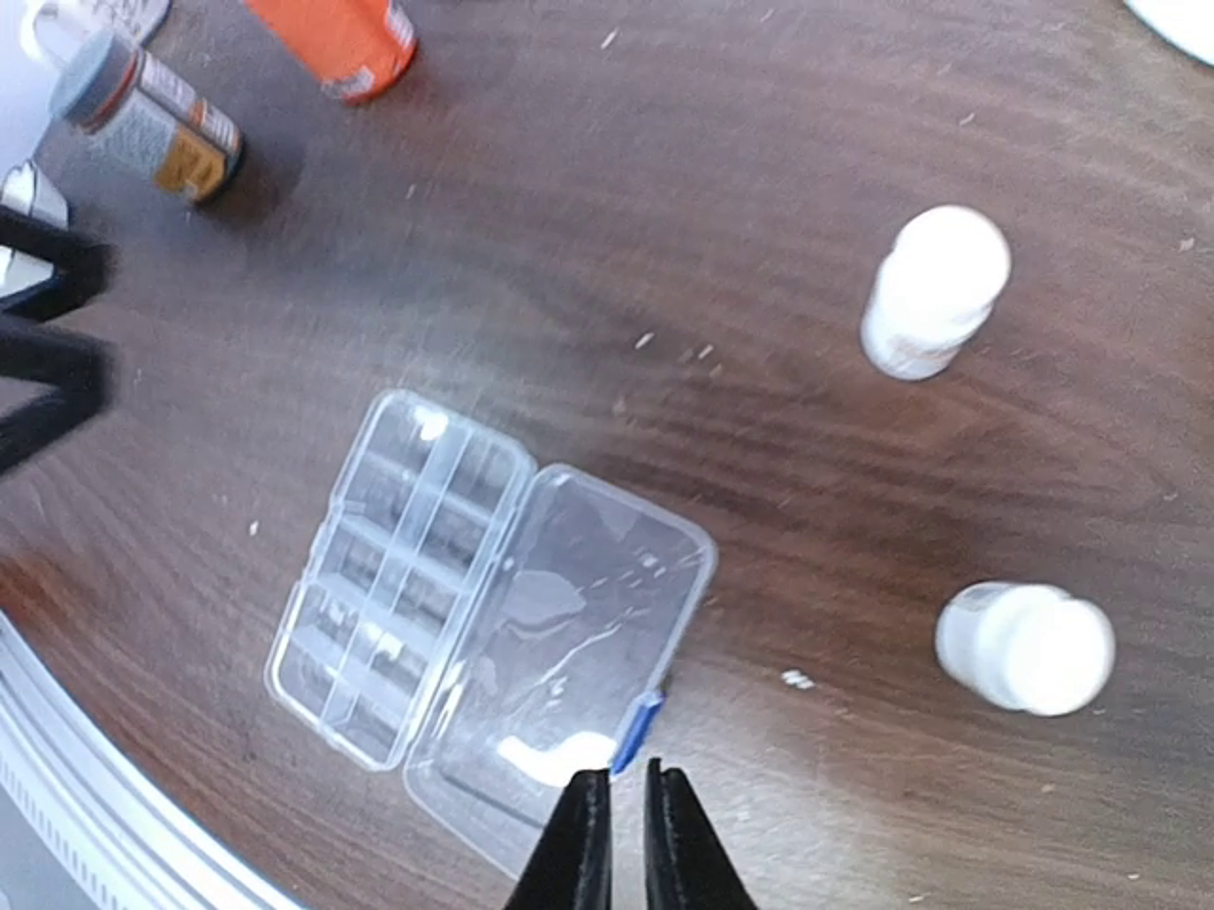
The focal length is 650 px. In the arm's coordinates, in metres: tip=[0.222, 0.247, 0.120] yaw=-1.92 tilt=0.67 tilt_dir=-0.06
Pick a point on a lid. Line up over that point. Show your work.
Lid: at (486, 617)
Spot straight below the gripper: (626, 794)
Error right in the image ≈ -0.074 m
Error up in the image ≈ 0.025 m
Image right, in the arm's axes = (cos(yaw), sin(yaw)) = (cos(-1.92), sin(-1.92)) = (-0.342, -0.940)
Image up, in the arm's axes = (-sin(yaw), cos(yaw)) = (0.940, -0.342)
Move = error right · image right + error up · image up = -0.074 · (-0.342, -0.940) + 0.025 · (0.940, -0.342) = (0.049, 0.061) m
New position = tip + move = (0.222, 0.247) + (0.049, 0.061) = (0.271, 0.308) m
Distance to move = √(0.049² + 0.061²) = 0.078 m
Lined up before moving (within 0.02 m)? 0.078 ≥ 0.02, so no
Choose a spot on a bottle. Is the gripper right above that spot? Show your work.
Bottle: at (1030, 645)
Spot straight below the gripper: (626, 794)
Error right in the image ≈ 0.087 m
Error up in the image ≈ 0.013 m
Image right, in the arm's axes = (cos(yaw), sin(yaw)) = (cos(-1.92), sin(-1.92)) = (-0.342, -0.940)
Image up, in the arm's axes = (-sin(yaw), cos(yaw)) = (0.940, -0.342)
Move = error right · image right + error up · image up = 0.087 · (-0.342, -0.940) + 0.013 · (0.940, -0.342) = (-0.018, -0.086) m
New position = tip + move = (0.222, 0.247) + (-0.018, -0.086) = (0.204, 0.161) m
Distance to move = √((-0.018)² + (-0.086)²) = 0.088 m
Lined up (within 0.02 m)? 0.088 ≥ 0.02, so no
